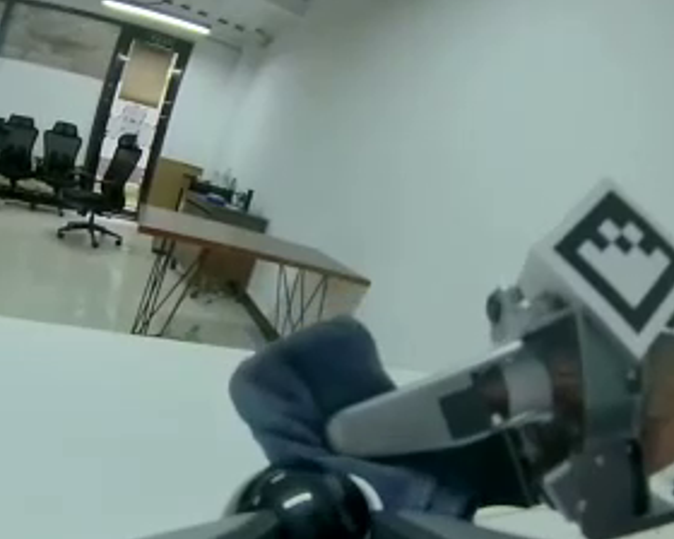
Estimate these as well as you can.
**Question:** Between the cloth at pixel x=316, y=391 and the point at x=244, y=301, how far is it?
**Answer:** 2.75 m.

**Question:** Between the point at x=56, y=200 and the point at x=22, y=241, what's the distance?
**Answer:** 1.37 m.

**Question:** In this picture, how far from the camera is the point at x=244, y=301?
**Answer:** 2.80 m.

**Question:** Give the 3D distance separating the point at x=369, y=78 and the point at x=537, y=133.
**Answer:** 1.25 m.

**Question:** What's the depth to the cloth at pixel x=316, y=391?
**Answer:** 0.15 m.

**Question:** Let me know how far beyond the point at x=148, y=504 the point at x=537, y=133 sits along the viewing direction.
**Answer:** 0.96 m.

